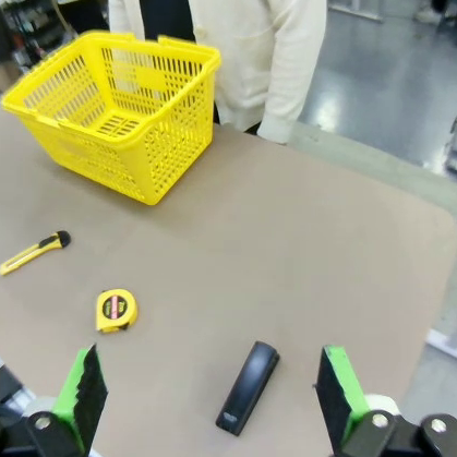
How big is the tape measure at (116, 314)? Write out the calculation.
Physical size ≈ 6.1 cm
Edge pixels: (116, 289), (116, 331)
Size in pixels = 331 − 289 = 42 px
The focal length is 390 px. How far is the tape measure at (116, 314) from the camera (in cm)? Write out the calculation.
Depth = focal length × physical size ÷ size in pixels = 390 × 6.1 ÷ 42 = 56.6 cm
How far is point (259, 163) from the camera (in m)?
0.69
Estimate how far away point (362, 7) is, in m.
2.96
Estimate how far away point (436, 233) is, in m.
0.56
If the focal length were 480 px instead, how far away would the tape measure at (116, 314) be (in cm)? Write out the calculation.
Depth = focal length × physical size ÷ size in pixels = 480 × 6.1 ÷ 42 = 69.7 cm
